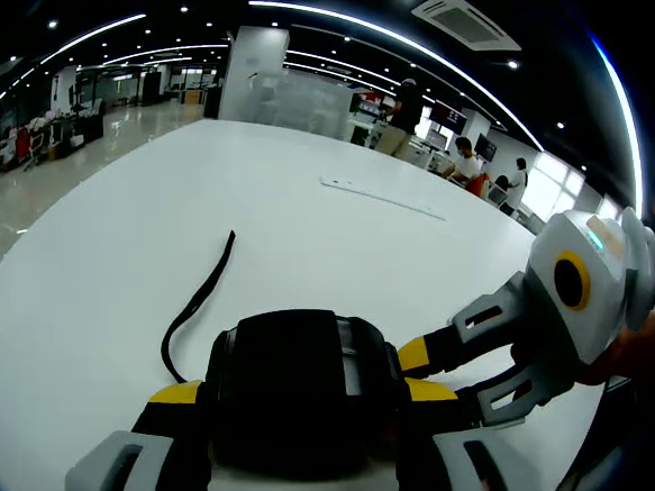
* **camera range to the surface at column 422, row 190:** 63 cm
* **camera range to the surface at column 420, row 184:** 69 cm
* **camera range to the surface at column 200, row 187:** 30 cm
